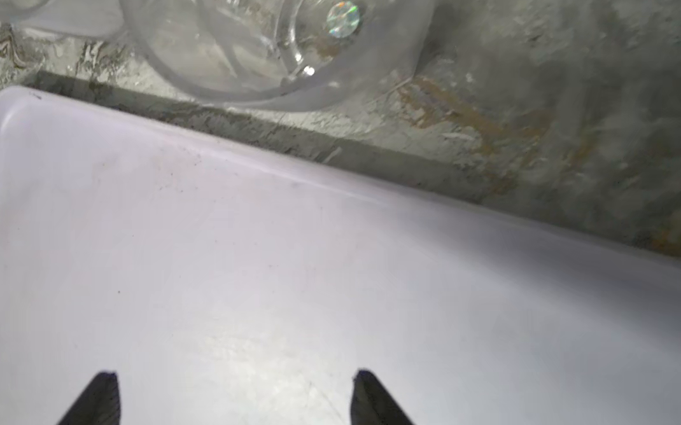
Of point (319, 0) and point (133, 267), which lies nearer to the camera? point (319, 0)
For the log: distance between point (319, 0) and point (30, 280)? 21.6 cm
Can you tell how far point (256, 146) is from the camera? 18.5 cm
